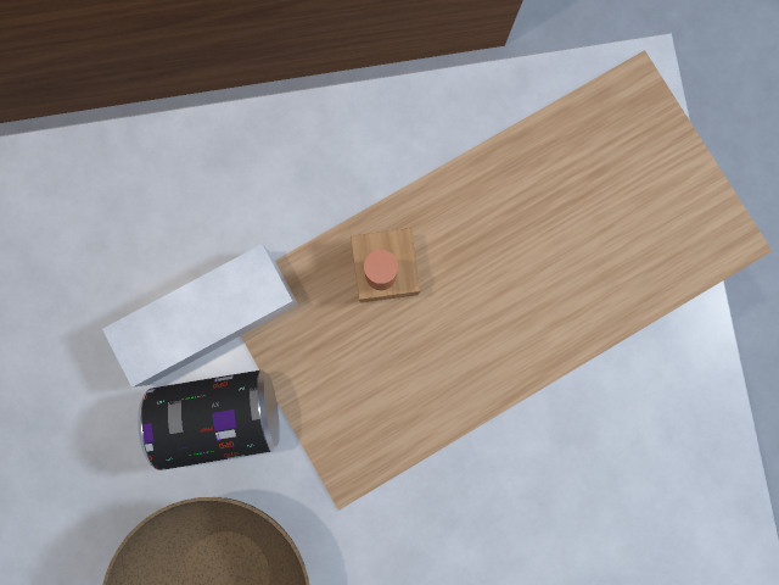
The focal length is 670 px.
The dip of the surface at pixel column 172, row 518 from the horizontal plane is 61°.
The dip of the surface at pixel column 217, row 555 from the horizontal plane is 0°.
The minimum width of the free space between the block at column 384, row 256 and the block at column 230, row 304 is 0.060 m.
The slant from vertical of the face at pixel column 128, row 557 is 22°.
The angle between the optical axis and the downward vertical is 5°.
